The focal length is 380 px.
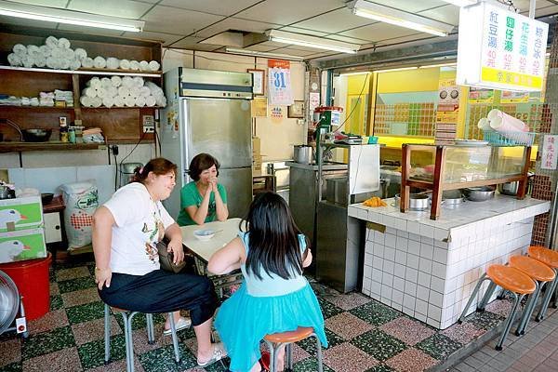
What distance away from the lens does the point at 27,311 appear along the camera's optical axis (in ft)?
9.62

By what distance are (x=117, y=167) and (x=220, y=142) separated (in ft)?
4.62

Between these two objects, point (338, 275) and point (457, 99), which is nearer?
point (338, 275)

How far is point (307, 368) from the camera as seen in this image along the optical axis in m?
2.44

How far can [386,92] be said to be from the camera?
6.48 m

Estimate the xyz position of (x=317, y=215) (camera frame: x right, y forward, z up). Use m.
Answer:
(0.38, 3.78, -0.29)

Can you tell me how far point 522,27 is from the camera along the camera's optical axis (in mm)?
2605

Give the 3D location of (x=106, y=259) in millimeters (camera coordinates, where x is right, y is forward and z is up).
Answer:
(-928, 2049, -398)

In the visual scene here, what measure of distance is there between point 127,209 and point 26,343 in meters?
1.48

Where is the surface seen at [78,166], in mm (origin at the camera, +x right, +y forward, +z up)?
(-2474, 4703, 247)

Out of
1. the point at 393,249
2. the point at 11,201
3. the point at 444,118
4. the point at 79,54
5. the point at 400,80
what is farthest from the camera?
the point at 400,80

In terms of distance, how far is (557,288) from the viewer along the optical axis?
357 centimetres

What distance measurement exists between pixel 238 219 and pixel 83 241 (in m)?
2.13

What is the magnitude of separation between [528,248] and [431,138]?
2.69 m

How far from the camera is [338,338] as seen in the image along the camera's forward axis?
279cm

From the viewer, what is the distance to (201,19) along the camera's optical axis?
368cm

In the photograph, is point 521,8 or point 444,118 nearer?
point 521,8

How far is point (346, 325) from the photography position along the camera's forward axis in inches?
117

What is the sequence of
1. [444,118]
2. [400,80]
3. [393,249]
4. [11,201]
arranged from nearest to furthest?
[11,201] < [393,249] < [444,118] < [400,80]

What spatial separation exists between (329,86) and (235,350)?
16.5ft

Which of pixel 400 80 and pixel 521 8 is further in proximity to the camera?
pixel 400 80

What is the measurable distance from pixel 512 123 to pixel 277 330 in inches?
118

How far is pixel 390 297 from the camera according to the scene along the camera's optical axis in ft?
10.8
